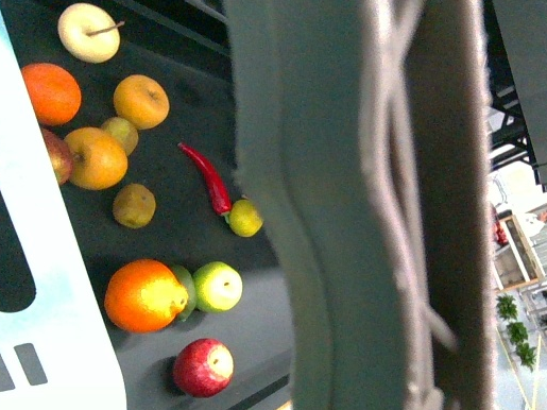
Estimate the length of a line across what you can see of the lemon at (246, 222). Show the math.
Actual span ≈ 6.4 cm
Endpoints: (234, 204), (253, 233)
Apparent span = √((253 − 234)² + (233 − 204)²) = 35 px
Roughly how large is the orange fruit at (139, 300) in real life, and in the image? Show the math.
Actual span ≈ 9.1 cm
Endpoints: (116, 324), (170, 270)
Apparent span = √((170 − 116)² + (324 − 270)²) = 76 px
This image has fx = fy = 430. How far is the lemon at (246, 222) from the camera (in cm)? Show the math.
Depth = focal length × actual span / apparent span = 430 × 6.4 / 35 = 78.6 cm
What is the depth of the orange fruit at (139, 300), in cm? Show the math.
Depth = focal length × actual span / apparent span = 430 × 9.1 / 76 = 51.5 cm
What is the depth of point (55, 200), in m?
0.20
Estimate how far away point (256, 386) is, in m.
0.72
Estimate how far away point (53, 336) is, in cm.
20.3
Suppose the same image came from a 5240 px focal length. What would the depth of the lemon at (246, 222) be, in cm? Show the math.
Depth = focal length × actual span / apparent span = 5240 × 6.4 / 35 = 958.2 cm
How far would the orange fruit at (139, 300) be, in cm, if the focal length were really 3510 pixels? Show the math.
Depth = focal length × actual span / apparent span = 3510 × 9.1 / 76 = 420.3 cm
